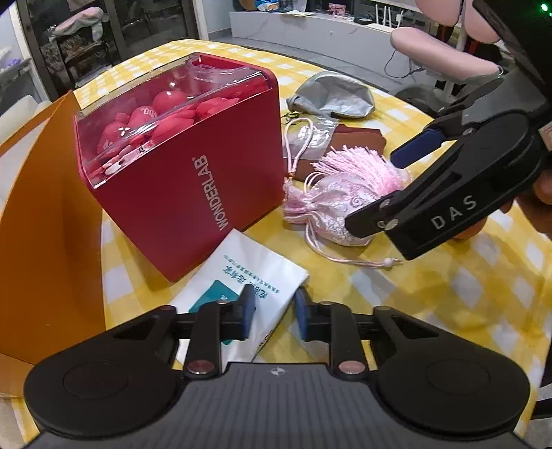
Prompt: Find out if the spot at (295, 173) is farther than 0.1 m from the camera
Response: yes

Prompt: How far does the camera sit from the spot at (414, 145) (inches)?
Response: About 7 in from the camera.

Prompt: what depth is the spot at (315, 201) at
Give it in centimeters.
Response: Roughly 19 cm.

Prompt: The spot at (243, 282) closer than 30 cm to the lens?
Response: yes

